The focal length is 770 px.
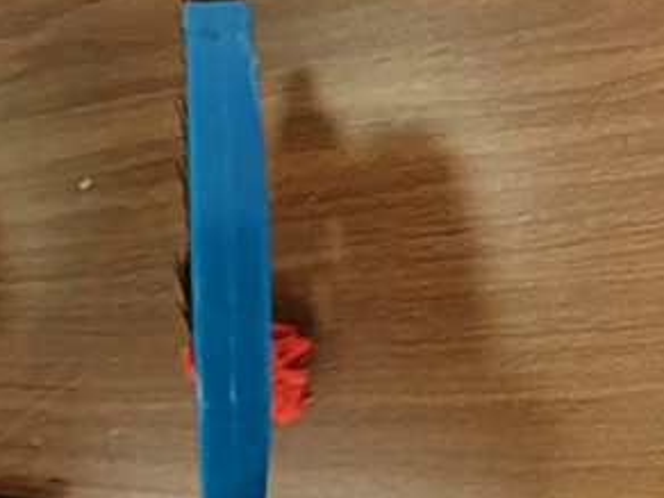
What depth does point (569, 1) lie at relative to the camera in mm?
243

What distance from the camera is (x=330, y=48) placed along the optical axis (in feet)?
0.821

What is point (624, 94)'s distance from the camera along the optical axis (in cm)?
24.3

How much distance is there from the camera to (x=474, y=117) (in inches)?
9.77

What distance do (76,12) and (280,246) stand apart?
112mm

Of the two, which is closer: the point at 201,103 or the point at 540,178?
the point at 201,103

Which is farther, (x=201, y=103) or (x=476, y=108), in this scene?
(x=476, y=108)

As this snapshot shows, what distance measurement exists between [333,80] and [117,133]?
0.077 meters

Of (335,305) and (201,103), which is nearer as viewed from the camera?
(201,103)

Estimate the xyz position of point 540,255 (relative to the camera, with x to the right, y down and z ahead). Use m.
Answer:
(0.069, 0.003, 0.250)

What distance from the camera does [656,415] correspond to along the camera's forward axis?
0.821 ft

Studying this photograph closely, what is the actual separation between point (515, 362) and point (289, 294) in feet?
0.260

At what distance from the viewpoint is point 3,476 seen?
0.895 ft

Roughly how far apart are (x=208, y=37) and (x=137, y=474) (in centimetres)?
21.6

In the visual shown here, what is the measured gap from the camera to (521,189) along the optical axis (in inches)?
9.79

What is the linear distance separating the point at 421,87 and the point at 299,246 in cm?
6.6

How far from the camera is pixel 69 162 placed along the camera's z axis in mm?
261

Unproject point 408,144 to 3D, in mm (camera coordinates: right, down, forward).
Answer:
(25, -34, 251)

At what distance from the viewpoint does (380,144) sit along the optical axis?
25.1 centimetres

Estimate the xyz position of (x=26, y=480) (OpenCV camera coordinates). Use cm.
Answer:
(-11.5, 9.1, 27.2)

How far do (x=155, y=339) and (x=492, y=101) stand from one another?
14.0cm
